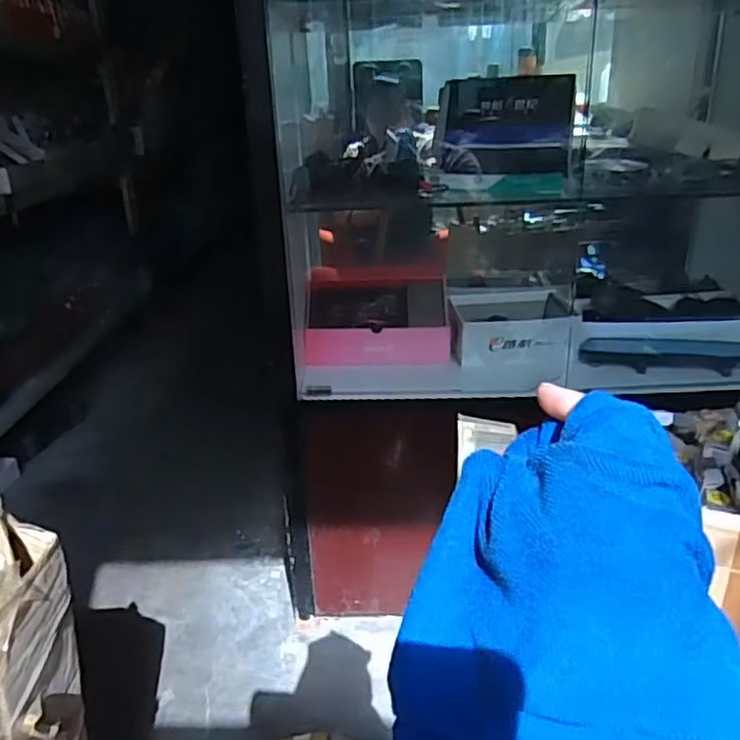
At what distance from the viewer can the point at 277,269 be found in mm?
1014

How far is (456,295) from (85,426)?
132.7cm

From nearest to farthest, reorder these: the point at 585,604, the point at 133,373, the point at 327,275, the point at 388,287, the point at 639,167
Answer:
the point at 585,604
the point at 639,167
the point at 388,287
the point at 327,275
the point at 133,373

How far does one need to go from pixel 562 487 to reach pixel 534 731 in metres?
0.080

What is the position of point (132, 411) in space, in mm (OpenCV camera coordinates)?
(-766, 134, 2165)

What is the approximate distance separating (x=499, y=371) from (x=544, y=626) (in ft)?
3.184

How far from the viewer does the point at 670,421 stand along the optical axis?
2.560 feet

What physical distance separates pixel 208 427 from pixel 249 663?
1.054 meters

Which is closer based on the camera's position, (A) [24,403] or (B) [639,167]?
(B) [639,167]

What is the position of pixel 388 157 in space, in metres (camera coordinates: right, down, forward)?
(0.061, -0.689, 2.179)

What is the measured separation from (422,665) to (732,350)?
3.754 ft

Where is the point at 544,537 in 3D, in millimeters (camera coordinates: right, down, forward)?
(59, 57, 226)

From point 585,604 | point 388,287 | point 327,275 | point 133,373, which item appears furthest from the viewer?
point 133,373

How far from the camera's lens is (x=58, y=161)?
2.081 metres

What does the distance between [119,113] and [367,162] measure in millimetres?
1157

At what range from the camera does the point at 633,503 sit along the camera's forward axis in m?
0.230

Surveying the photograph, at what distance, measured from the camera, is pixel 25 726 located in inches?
21.25

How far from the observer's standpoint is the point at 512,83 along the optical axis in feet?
8.634

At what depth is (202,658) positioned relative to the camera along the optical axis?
1.202 metres

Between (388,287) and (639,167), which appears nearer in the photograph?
(639,167)

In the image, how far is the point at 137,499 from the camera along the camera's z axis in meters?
1.747

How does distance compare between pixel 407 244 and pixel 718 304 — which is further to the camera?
pixel 407 244

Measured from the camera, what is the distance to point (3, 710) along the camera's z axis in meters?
0.518
